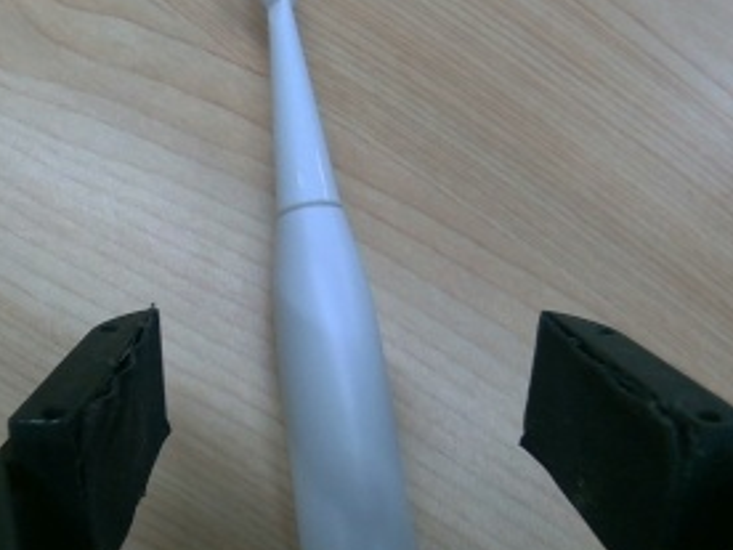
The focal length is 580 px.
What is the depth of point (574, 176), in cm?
16.3
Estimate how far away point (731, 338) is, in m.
0.16
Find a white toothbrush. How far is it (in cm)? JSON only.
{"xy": [354, 508], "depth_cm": 11.9}
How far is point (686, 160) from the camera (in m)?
0.17
